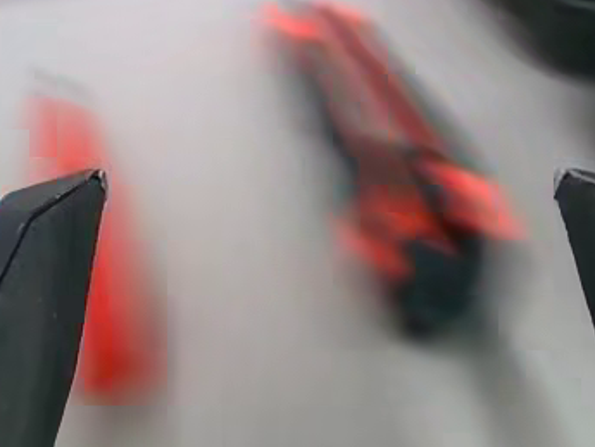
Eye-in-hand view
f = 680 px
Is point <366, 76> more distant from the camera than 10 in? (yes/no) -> No.
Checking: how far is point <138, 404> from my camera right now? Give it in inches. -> 6.1
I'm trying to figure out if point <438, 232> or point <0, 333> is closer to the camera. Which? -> point <0, 333>
